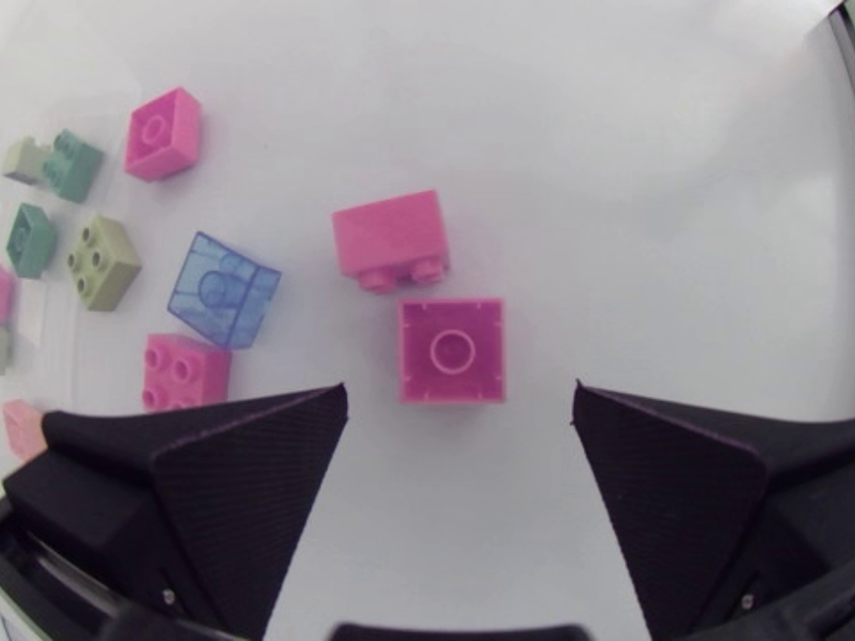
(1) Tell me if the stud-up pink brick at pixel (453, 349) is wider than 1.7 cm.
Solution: Yes
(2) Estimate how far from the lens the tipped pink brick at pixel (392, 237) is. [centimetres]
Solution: Approx. 11.2 cm
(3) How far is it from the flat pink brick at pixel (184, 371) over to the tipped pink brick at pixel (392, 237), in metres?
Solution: Approx. 0.094 m
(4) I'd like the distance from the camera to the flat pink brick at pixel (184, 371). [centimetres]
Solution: Approx. 12.1 cm
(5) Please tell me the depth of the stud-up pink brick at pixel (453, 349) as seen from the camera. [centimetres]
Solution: Approx. 12.2 cm
